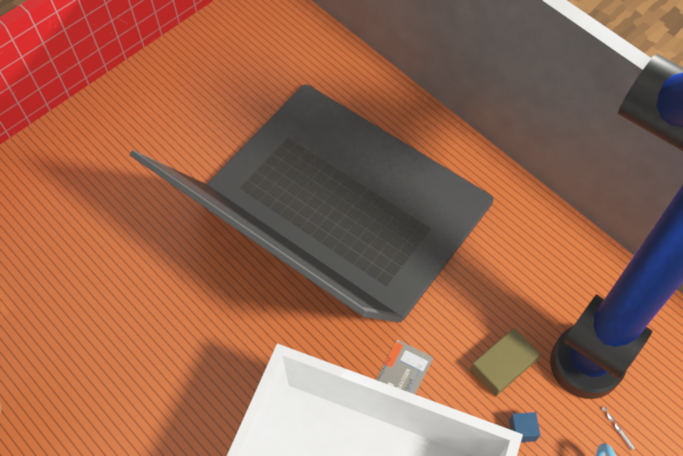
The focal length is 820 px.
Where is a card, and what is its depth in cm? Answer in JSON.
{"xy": [405, 368], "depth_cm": 108.4}
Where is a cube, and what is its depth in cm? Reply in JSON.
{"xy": [526, 426], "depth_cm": 101.6}
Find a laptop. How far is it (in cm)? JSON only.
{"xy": [341, 204], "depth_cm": 118.9}
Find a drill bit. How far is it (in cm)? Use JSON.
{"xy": [619, 429], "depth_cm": 103.9}
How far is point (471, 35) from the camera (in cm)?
112.0
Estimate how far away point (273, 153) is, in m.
1.232
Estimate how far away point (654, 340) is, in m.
1.100
